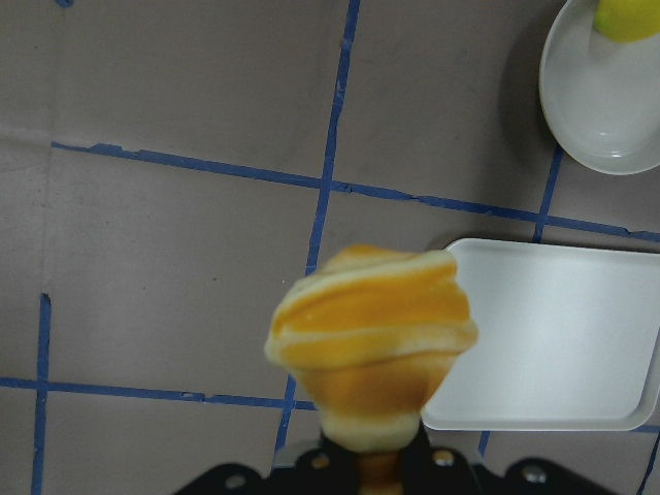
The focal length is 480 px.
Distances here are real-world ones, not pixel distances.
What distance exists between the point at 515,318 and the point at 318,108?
0.31 metres

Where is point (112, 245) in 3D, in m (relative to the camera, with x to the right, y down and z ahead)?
(-0.208, -0.002, 0.454)

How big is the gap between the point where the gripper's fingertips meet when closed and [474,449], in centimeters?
47.1

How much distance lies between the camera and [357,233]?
489 millimetres

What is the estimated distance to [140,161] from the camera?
44.1cm

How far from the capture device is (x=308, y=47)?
44.2 centimetres

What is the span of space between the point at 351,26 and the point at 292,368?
0.39 meters

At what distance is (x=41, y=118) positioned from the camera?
0.42 metres

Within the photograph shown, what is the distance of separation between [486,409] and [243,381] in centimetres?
27.9

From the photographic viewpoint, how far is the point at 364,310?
0.407 ft

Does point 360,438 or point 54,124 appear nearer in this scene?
point 360,438

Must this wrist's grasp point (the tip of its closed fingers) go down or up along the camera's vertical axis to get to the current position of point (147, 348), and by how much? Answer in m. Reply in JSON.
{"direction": "down", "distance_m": 0.043}

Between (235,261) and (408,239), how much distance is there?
17.8cm

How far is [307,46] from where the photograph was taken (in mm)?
442

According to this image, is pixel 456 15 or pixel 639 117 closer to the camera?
pixel 456 15

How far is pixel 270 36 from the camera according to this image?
1.428 feet

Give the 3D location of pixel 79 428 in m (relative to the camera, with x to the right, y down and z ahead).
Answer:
(-0.258, 0.185, 0.490)

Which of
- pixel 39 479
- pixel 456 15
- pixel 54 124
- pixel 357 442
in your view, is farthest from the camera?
pixel 39 479

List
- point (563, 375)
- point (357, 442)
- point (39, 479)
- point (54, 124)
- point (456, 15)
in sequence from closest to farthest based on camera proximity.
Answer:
point (357, 442) → point (54, 124) → point (456, 15) → point (39, 479) → point (563, 375)

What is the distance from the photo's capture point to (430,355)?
4.87 inches

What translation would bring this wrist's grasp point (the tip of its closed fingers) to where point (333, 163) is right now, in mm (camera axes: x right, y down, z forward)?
(-10, -140, 309)

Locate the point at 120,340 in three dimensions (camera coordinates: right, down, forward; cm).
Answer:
(-21.0, 9.3, 47.6)

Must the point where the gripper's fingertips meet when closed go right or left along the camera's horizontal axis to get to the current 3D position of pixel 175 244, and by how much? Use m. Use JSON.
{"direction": "left", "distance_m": 0.163}

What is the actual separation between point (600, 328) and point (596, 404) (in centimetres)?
9.9

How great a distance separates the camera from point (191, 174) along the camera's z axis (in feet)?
1.48

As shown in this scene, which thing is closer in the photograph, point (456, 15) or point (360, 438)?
point (360, 438)
